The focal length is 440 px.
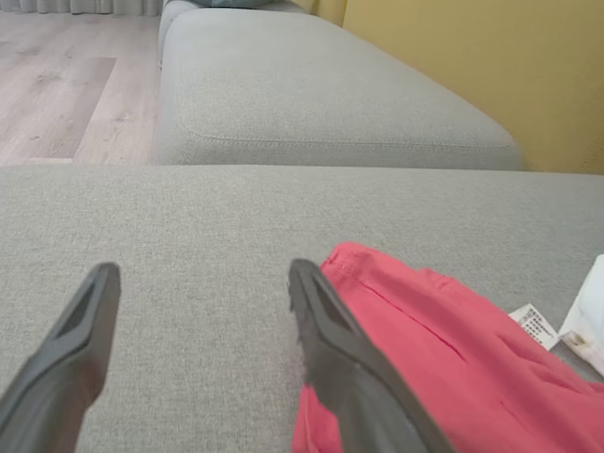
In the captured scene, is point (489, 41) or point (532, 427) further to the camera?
point (489, 41)

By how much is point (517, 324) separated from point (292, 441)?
14.6 cm

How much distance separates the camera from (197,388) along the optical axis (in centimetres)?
21.5

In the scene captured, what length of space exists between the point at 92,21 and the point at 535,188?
324.1 cm

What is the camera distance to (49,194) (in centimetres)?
35.1

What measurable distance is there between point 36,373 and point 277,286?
227 millimetres

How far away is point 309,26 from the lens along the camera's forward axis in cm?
129.1

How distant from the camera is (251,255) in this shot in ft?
1.02

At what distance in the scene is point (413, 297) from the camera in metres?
0.23

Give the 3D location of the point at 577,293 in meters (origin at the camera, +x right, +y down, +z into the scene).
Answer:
(0.182, 0.045, 0.334)

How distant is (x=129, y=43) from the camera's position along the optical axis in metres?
2.43

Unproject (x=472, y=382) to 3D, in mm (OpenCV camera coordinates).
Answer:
(71, 67, 203)

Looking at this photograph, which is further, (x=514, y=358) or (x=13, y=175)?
(x=13, y=175)

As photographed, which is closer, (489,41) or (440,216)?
(440,216)

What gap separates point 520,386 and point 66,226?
0.983 ft

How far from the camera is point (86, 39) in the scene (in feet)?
7.87

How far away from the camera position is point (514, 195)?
468 mm

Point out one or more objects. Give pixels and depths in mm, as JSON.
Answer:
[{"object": "yellow backrest", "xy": [570, 29], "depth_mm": 737}]
